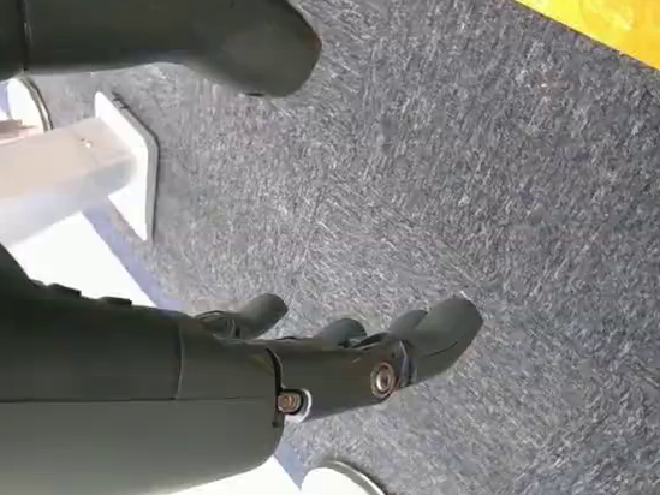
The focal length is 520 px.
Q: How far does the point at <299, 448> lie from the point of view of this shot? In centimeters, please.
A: Looking through the camera, the point at <299, 448> is about 112.1 cm away.
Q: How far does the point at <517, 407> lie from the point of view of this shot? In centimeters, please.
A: Looking through the camera, the point at <517, 407> is about 68.5 cm away.
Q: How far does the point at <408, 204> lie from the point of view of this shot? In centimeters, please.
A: Looking through the camera, the point at <408, 204> is about 70.7 cm away.
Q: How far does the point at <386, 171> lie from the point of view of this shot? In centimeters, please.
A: Looking through the camera, the point at <386, 171> is about 71.4 cm away.
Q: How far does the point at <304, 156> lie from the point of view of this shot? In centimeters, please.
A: Looking through the camera, the point at <304, 156> is about 81.8 cm away.
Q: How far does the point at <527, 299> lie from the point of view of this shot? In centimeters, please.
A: Looking through the camera, the point at <527, 299> is about 62.5 cm away.
